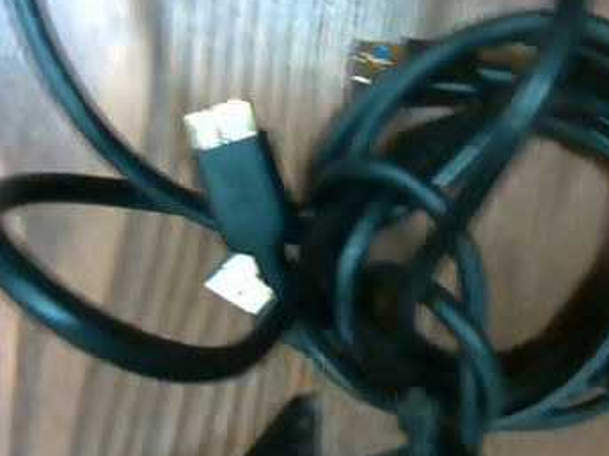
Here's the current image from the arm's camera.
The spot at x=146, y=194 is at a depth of 148 mm.
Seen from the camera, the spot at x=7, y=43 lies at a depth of 145 mm.
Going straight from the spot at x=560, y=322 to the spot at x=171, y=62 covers 134 mm.
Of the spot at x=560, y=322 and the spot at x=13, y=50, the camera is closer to the spot at x=13, y=50.
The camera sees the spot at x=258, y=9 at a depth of 146 mm.
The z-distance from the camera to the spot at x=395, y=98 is 128 mm.
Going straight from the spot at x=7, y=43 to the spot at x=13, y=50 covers 2 mm.
